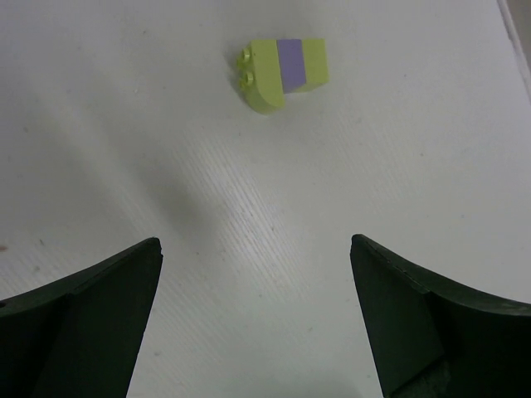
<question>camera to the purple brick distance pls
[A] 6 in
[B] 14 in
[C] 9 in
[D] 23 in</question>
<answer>C</answer>
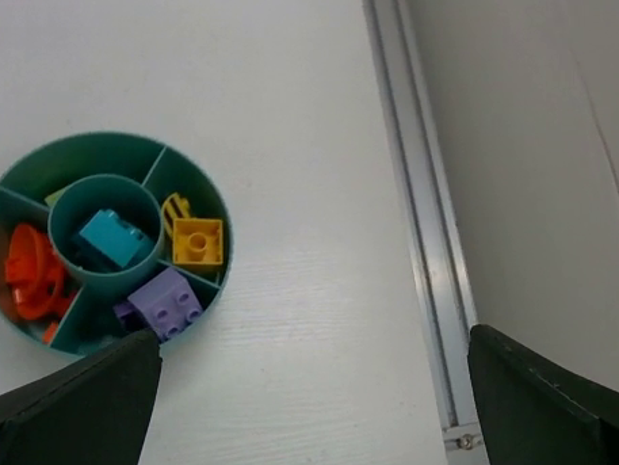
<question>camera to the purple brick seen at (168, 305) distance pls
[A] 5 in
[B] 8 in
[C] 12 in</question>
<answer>C</answer>
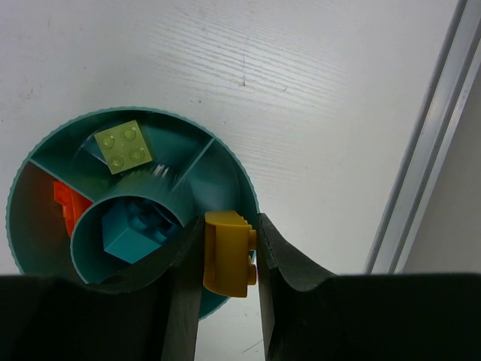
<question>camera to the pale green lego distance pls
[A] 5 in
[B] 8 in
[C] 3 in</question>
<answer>B</answer>
